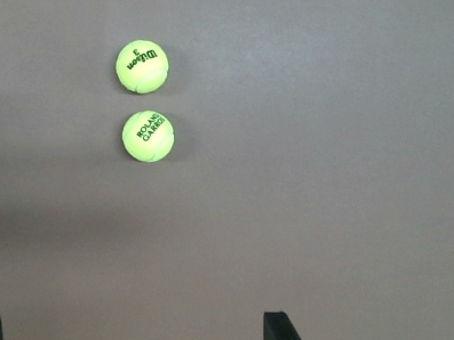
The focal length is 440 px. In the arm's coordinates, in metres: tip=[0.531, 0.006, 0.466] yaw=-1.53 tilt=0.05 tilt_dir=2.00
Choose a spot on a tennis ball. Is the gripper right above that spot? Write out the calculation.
Tennis ball: at (149, 138)
Spot straight below the gripper: (166, 157)
Gap right in the picture ≈ -0.020 m
Gap up in the picture ≈ 0.033 m
Picture right, in the arm's axes = (cos(yaw), sin(yaw)) = (cos(-1.53), sin(-1.53)) = (0.041, -0.999)
Picture up, in the arm's axes = (-sin(yaw), cos(yaw)) = (0.999, 0.041)
Move = gap right × picture right + gap up × picture up = -0.020 × (0.041, -0.999) + 0.033 × (0.999, 0.041) = (0.032, 0.021) m
New position = tip + move = (0.531, 0.006) + (0.032, 0.021) = (0.563, 0.027) m
Distance to move = √(0.032² + 0.021²) = 0.038 m
Lined up (within 0.02 m)? 0.038 ≥ 0.02, so no
